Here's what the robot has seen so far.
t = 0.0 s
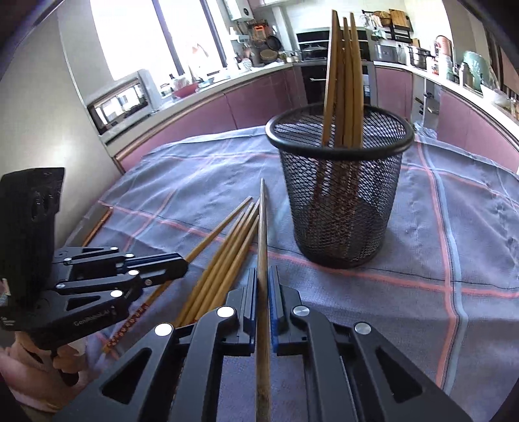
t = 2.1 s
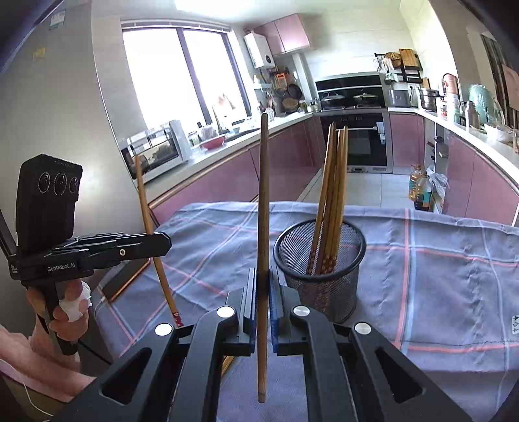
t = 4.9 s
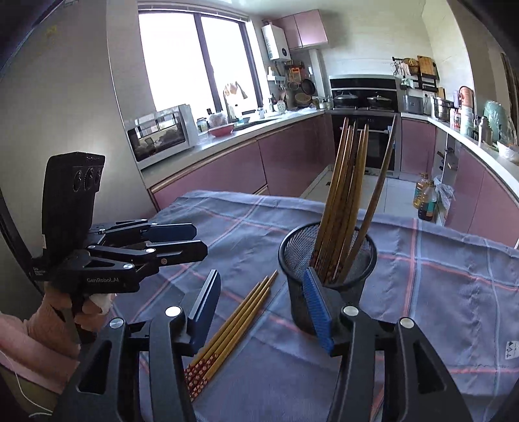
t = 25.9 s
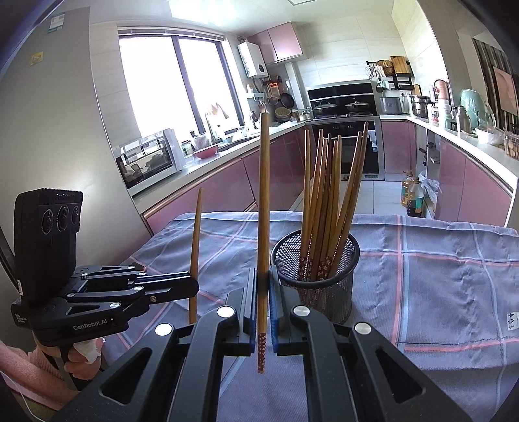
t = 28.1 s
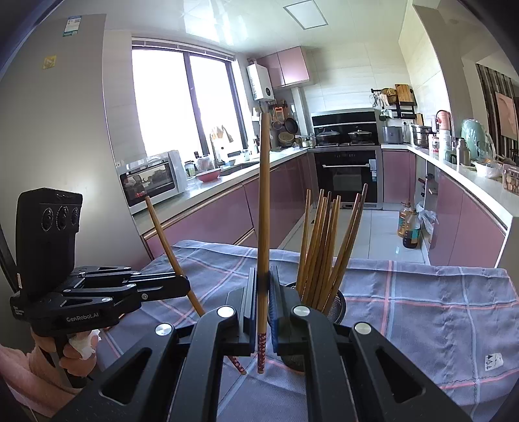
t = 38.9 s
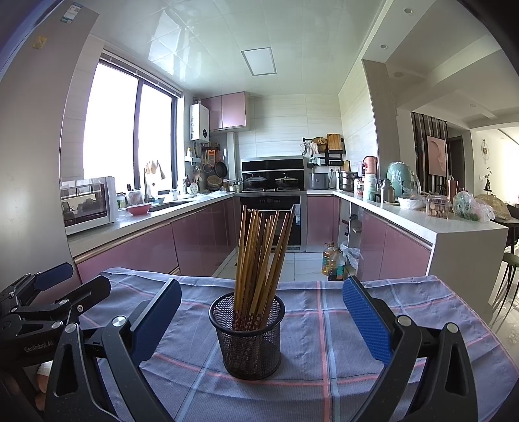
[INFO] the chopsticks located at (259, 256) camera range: 266 millimetres.
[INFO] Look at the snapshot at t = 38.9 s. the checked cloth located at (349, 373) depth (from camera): 187 millimetres.
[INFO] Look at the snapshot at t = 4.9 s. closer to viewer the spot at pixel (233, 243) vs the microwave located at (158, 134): The spot at pixel (233, 243).
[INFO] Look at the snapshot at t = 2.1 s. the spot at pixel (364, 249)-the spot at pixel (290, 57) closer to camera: The spot at pixel (364, 249).
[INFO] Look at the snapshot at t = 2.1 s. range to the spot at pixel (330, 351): 56 millimetres.
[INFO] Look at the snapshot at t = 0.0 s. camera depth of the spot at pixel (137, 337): 132 millimetres.
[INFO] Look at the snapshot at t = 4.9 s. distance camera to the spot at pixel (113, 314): 252 millimetres.
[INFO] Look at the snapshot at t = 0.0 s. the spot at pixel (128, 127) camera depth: 696 millimetres.
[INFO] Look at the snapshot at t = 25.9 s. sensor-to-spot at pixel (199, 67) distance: 1584 millimetres.
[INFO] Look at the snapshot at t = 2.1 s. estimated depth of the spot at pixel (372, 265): 245 millimetres.
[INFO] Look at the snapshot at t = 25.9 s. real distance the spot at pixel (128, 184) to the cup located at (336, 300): 978 millimetres.
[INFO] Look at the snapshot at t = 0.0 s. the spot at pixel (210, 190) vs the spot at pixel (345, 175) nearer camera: The spot at pixel (345, 175).
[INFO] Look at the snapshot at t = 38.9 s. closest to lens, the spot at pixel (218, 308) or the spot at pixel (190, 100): The spot at pixel (218, 308).
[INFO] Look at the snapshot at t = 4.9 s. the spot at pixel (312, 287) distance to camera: 99 millimetres.
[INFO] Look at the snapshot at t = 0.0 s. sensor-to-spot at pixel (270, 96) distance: 1444 millimetres.
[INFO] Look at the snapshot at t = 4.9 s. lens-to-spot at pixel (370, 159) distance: 2000 millimetres.
